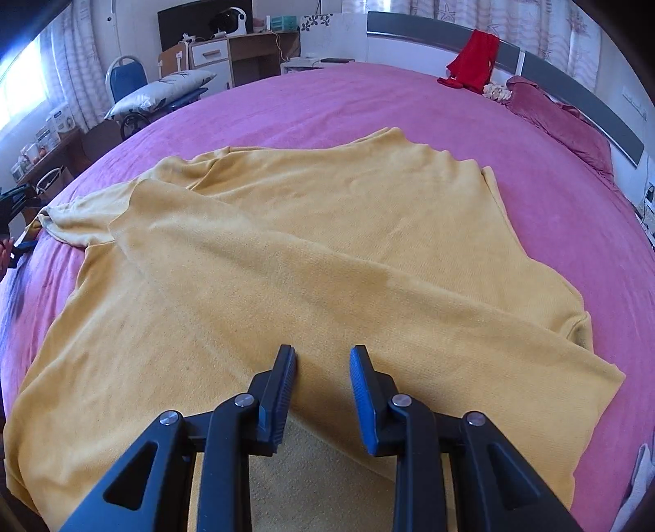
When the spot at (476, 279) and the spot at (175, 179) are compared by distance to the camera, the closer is the spot at (476, 279).
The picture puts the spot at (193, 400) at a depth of 4.9 inches.
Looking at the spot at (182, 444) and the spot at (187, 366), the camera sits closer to the spot at (182, 444).
